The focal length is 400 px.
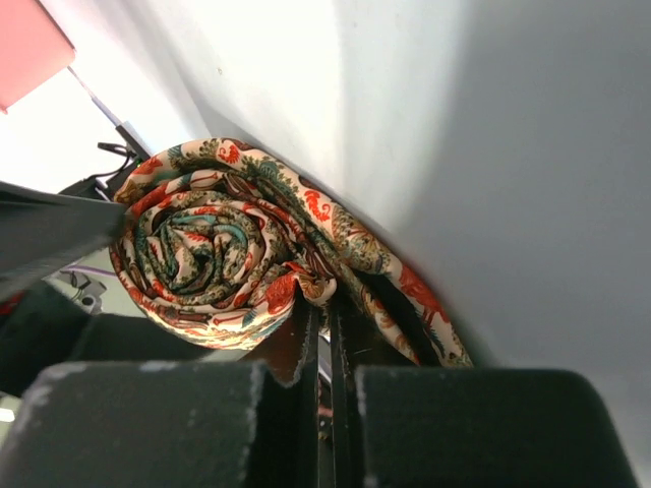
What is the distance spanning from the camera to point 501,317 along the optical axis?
0.07 meters

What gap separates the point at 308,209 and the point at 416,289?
0.03 metres

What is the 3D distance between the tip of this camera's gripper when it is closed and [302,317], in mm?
42

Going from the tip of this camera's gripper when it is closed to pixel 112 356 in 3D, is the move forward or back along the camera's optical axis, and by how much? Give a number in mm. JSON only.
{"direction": "forward", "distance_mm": 49}

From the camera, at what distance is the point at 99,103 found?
0.63 meters

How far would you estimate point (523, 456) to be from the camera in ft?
0.10

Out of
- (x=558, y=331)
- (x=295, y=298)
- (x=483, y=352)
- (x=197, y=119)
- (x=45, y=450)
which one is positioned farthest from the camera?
(x=197, y=119)

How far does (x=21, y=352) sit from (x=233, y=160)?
0.481ft

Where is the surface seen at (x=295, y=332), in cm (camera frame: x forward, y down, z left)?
(9.7, 2.1, 0.8)

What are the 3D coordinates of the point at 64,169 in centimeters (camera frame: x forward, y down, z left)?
(77.9, -15.3, 52.5)

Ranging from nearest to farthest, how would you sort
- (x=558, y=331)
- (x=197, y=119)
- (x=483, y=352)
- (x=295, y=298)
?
1. (x=558, y=331)
2. (x=483, y=352)
3. (x=295, y=298)
4. (x=197, y=119)

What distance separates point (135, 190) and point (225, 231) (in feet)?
0.13

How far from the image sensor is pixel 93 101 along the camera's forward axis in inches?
29.11

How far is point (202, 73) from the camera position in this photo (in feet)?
0.37

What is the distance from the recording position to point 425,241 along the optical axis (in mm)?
75

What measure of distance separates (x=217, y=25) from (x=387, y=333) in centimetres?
7.8

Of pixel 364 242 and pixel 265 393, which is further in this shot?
pixel 364 242

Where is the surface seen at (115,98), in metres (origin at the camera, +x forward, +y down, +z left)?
(0.372, -0.140, 0.203)

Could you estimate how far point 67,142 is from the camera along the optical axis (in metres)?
0.75

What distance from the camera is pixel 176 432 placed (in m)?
0.03

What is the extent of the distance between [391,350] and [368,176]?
38mm

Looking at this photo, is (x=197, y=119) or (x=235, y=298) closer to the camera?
(x=235, y=298)

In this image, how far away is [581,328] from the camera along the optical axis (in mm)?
55

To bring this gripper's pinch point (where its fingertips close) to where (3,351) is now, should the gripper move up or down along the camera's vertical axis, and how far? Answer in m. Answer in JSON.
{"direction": "down", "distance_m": 0.029}

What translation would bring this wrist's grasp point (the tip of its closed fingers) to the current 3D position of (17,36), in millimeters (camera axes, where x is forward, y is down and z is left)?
(171, -188, 253)

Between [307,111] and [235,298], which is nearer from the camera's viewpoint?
[307,111]

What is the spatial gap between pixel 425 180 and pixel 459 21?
26 mm
